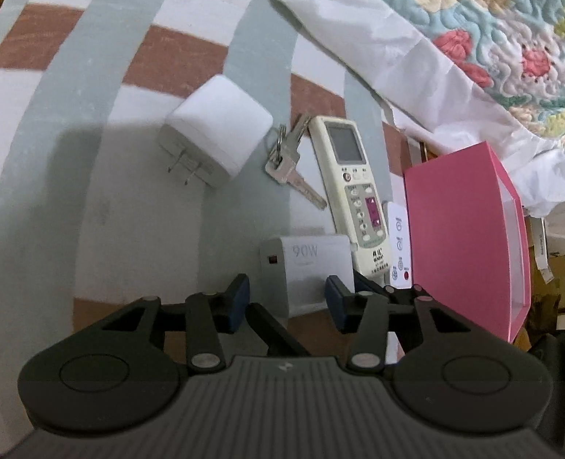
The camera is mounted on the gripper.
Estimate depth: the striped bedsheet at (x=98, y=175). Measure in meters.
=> Roughly 0.127 m
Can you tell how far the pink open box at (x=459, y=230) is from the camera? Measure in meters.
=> Roughly 0.226 m
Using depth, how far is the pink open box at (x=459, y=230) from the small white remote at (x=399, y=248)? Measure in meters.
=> Roughly 0.065 m
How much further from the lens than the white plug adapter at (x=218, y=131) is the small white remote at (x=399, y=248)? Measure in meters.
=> Roughly 0.112 m
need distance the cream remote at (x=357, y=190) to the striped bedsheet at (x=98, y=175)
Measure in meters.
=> Roughly 0.187 m
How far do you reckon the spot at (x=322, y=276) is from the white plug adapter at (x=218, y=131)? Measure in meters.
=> Roughly 0.102 m
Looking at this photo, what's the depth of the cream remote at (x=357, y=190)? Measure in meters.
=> Roughly 0.215 m
